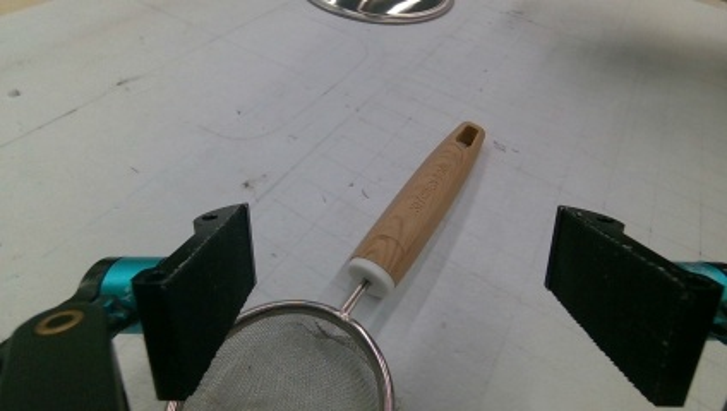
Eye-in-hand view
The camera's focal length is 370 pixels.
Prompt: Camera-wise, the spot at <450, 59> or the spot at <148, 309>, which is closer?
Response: The spot at <148, 309>.

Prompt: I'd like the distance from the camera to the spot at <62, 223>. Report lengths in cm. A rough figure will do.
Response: About 16 cm.

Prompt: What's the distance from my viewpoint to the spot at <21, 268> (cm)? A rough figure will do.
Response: About 15 cm.

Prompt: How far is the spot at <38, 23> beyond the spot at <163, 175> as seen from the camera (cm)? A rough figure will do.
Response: About 7 cm.

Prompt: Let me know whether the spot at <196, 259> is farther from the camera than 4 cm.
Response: Yes.

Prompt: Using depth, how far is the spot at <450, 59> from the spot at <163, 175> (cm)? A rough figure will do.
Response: About 22 cm.

